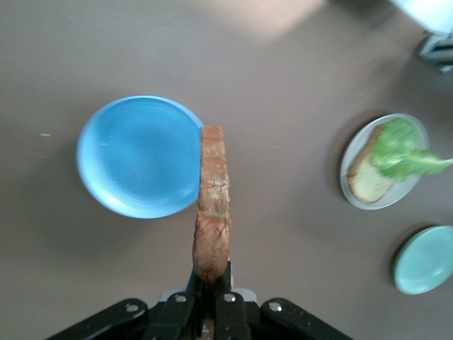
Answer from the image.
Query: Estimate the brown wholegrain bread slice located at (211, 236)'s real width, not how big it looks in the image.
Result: 16mm
